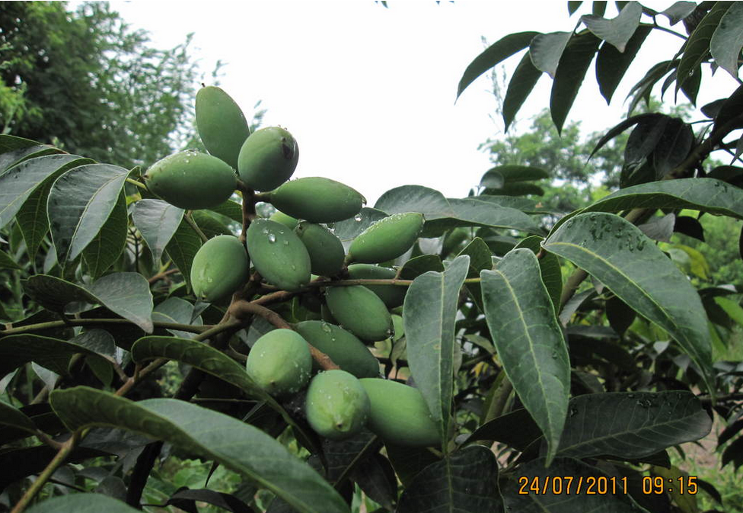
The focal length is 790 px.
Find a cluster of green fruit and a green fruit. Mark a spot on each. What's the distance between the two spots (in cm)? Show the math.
Cluster of green fruit: pixel (297, 267), depth ≈ 35.2 cm
Green fruit: pixel (317, 200), depth ≈ 36.5 cm
Offset in the image plane ≈ 3.2 cm
Depth offset = 36.5 - 35.2 = 1.3 cm
Distance = √(offset in the image plane² + depth offset²) = √(3.2² + 1.3²) = 3.5 cm
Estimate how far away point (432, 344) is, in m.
0.305
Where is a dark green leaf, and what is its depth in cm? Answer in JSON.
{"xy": [205, 441], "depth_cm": 25.5}
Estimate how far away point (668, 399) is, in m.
0.375
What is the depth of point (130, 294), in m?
0.369
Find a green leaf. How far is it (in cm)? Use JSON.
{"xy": [529, 340], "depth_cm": 30.0}
